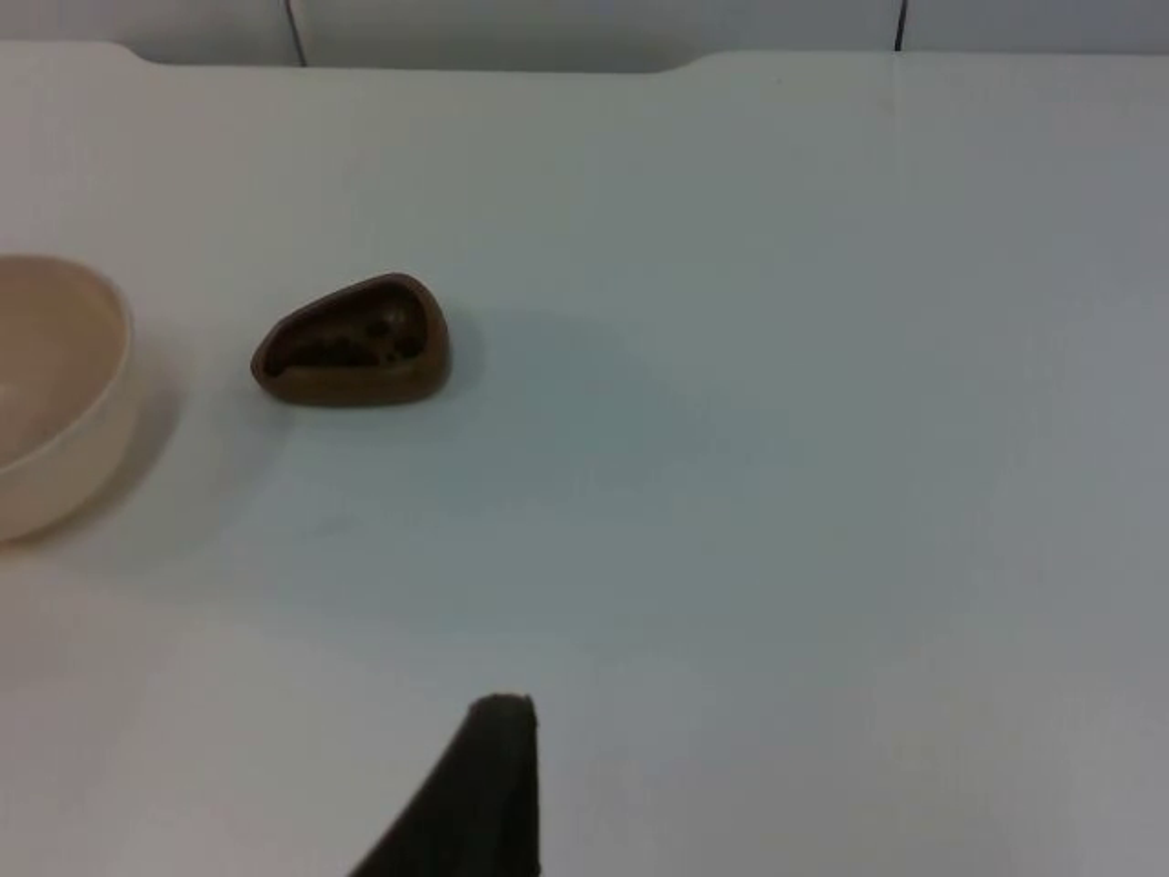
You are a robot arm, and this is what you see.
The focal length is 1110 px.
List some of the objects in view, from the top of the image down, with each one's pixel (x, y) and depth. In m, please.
brown wooden bowl: [379, 340]; 0.532 m
beige bowl: [68, 402]; 0.513 m

